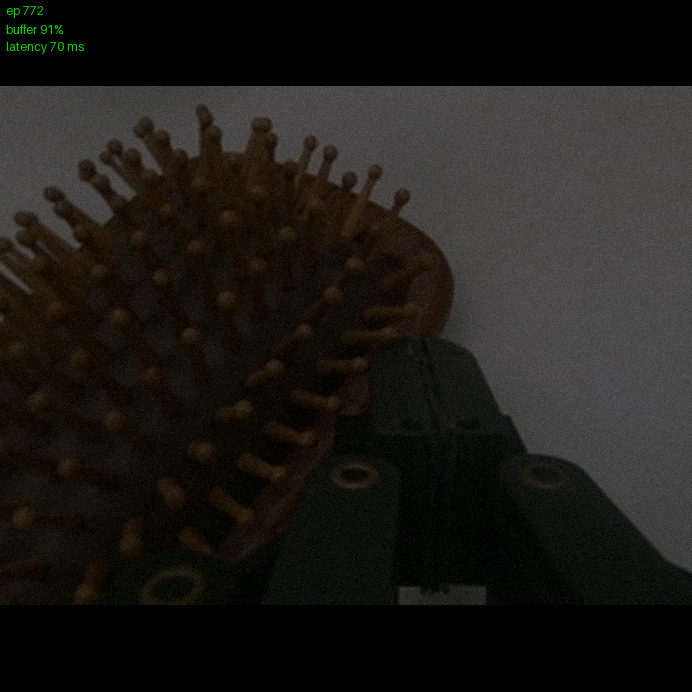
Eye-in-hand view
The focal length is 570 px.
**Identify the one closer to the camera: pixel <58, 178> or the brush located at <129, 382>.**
Looks like the brush located at <129, 382>.

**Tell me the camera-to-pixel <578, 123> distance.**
The camera is 15.8 centimetres from pixel <578, 123>.

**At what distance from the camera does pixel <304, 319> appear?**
It's roughly 9.8 centimetres from the lens.

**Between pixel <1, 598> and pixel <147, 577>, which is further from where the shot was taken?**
The farther one is pixel <1, 598>.

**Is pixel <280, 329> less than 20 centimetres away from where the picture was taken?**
Yep

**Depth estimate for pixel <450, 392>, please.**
Somewhere near 8.2 centimetres.

